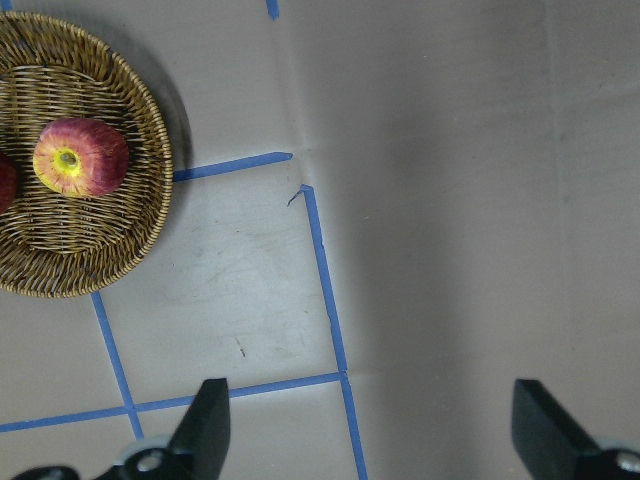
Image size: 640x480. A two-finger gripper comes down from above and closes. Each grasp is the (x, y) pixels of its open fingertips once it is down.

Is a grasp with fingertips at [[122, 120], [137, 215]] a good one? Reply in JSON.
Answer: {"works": false, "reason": "slips"}

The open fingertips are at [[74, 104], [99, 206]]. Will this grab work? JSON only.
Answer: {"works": true}

